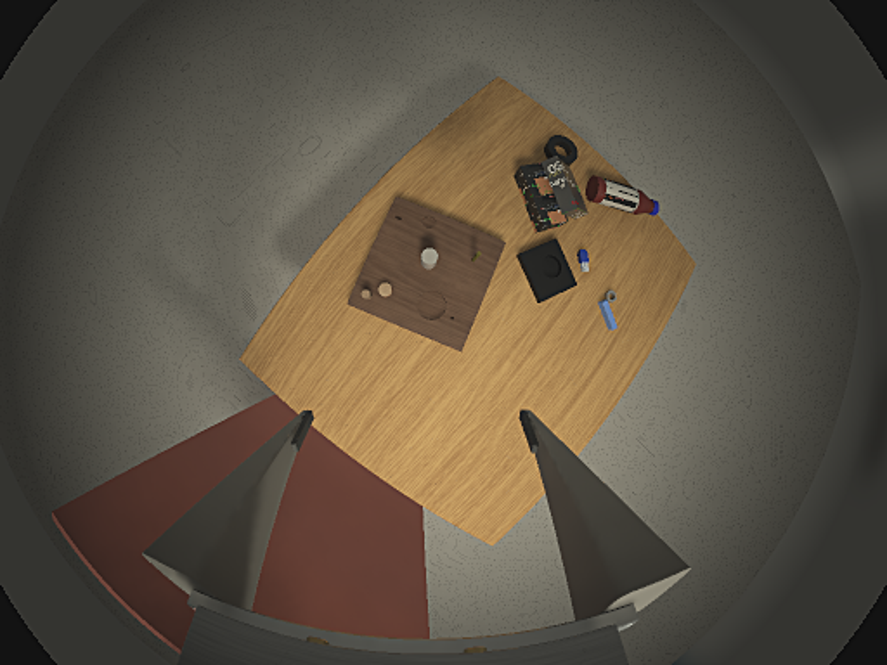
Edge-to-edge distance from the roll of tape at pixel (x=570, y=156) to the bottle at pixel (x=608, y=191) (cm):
4.0 cm
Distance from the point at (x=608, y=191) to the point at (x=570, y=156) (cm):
9.2 cm
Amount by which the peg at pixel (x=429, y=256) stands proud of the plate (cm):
4.0 cm
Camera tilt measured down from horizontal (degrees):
85 degrees
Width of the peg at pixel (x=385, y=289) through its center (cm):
1.9 cm
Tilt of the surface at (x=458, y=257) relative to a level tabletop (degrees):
0 degrees
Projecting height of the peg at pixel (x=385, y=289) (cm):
0.9 cm
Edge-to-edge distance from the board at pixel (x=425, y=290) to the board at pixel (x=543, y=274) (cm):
2.5 cm
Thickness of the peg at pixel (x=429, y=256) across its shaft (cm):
2.2 cm
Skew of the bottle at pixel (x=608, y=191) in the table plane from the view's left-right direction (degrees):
5 degrees
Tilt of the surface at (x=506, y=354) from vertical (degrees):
90 degrees
